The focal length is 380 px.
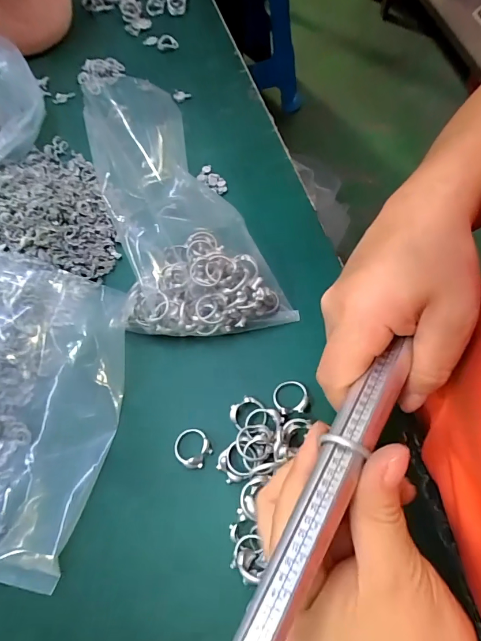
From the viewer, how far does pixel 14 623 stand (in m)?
0.227

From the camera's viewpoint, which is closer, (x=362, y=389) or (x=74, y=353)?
(x=362, y=389)

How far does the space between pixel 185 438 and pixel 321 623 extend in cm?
14.2

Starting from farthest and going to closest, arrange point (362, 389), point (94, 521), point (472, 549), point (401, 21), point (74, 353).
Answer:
point (401, 21), point (74, 353), point (94, 521), point (472, 549), point (362, 389)

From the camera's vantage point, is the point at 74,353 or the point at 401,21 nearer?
the point at 74,353

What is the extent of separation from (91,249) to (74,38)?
325mm

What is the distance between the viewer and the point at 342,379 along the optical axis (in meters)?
0.182

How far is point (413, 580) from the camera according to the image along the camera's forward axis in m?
0.143

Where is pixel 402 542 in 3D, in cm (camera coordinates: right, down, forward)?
(6.2, 8.5, 14.8)

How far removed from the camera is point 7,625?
0.226m

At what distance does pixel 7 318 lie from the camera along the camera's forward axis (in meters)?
0.291

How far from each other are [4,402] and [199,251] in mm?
183

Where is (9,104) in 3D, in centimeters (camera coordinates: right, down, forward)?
(-21.9, -20.5, 36.4)

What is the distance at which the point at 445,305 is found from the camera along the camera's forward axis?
0.177 meters

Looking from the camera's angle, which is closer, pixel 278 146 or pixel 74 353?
pixel 74 353

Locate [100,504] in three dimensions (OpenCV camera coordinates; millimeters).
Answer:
(-91, 119, 250)

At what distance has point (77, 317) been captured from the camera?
1.013ft

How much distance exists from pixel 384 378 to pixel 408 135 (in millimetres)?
1359

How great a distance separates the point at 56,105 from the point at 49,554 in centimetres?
42.7

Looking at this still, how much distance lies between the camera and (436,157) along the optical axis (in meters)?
0.222

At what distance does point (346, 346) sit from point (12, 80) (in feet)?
1.323

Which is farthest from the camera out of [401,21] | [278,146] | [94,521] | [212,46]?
[401,21]

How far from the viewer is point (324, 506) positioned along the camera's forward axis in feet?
0.465
